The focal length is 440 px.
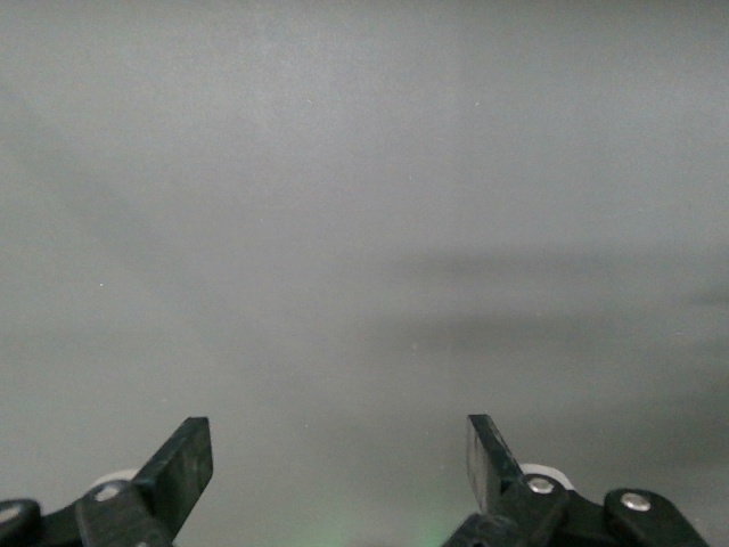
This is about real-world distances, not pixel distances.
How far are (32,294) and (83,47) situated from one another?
0.302 meters

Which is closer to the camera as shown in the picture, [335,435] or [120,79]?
[120,79]

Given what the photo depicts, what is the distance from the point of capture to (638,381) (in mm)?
554

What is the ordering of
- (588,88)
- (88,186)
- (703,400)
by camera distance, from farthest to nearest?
1. (703,400)
2. (88,186)
3. (588,88)

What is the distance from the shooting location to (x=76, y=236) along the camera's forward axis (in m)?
0.525

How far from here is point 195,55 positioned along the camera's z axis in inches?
18.34

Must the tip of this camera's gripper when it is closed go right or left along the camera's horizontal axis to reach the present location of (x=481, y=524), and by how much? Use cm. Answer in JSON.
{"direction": "right", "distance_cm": 3.2}

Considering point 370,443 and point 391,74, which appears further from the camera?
point 370,443

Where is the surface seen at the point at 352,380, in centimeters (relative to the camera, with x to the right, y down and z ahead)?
(-2.0, 13.0, 56.7)

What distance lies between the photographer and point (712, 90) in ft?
1.507

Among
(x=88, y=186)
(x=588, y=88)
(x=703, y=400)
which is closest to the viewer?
(x=588, y=88)

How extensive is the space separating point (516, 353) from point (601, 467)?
0.695 ft

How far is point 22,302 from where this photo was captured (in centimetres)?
55.0

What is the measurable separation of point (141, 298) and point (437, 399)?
39.4cm

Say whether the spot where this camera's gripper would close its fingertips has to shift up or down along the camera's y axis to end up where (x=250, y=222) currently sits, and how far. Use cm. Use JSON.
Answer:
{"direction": "up", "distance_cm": 12.7}

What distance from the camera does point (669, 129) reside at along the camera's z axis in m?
0.471

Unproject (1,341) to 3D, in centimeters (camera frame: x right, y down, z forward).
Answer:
(-47.3, 8.1, 56.5)

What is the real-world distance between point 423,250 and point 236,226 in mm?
220

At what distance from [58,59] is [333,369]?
464 mm

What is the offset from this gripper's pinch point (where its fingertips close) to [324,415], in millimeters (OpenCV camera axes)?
(-48, 119, 418)

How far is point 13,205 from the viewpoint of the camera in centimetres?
51.6

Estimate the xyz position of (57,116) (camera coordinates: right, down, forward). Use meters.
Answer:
(-0.346, -0.180, 0.487)

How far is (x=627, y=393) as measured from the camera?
0.559 meters

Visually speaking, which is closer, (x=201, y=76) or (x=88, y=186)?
(x=201, y=76)

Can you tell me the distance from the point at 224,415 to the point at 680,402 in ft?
1.943

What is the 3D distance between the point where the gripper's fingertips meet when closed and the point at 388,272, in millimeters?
369

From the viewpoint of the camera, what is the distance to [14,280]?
0.542 meters
